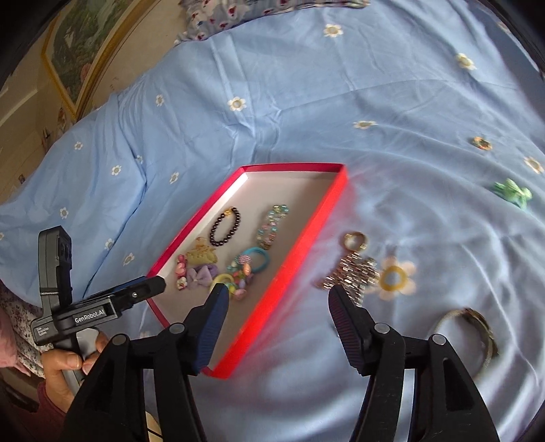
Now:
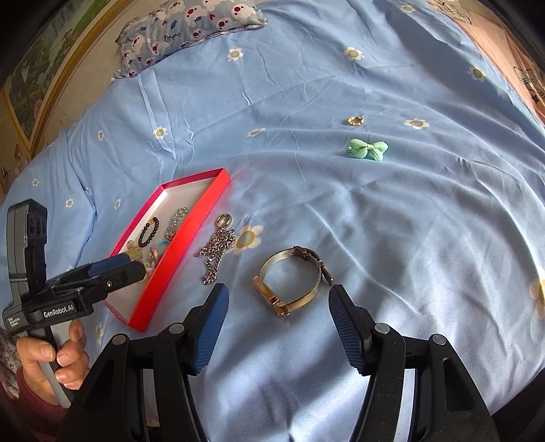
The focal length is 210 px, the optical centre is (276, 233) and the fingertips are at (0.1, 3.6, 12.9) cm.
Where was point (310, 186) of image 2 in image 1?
[462, 220]
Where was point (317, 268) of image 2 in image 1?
[485, 338]
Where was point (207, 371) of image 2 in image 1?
out of view
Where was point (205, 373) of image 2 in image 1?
out of view
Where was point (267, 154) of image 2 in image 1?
[403, 161]
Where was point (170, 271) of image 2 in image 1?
[275, 302]
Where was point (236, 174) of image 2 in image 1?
[357, 175]
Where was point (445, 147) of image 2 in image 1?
out of view
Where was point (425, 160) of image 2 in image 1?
out of view
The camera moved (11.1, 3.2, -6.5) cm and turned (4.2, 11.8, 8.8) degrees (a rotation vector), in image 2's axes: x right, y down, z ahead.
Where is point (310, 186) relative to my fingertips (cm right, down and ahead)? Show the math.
Match in image 1: (462, 220)
Lens distortion: too large to triangulate
Depth ≈ 25.2 cm
Right of the camera ≈ 4.2 cm
Down from the camera ≈ -5.8 cm
Offset = (right, down, depth) - fingertips = (4.2, -5.8, 25.2) - (0.1, 3.6, 12.9) = (4.1, -9.4, 12.3) cm
Between the fingers? no
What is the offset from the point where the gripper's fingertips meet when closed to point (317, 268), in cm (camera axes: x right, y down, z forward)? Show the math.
Match in image 1: (485, 338)
Lens distortion: too large to triangulate
Depth ≈ 16.7 cm
Right of the camera = (x - centre x) × depth / focal length = (317 - 276) × 16.7 / 210 = 3.3 cm
Down from the camera = (y - centre y) × depth / focal length = (268 - 233) × 16.7 / 210 = 2.8 cm
Offset = (right, down, depth) - fingertips = (3.3, 2.8, 16.7) - (0.1, 3.6, 12.9) = (3.2, -0.8, 3.8) cm
Between the fingers? no
